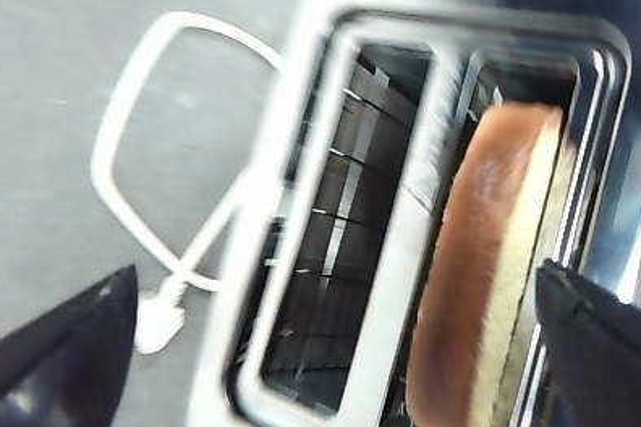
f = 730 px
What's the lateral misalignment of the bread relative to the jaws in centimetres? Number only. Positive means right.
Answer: 4.7
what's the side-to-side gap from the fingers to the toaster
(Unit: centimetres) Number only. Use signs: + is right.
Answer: -1.7
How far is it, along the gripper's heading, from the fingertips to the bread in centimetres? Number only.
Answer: 8.6
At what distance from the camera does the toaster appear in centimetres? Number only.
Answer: 29.5
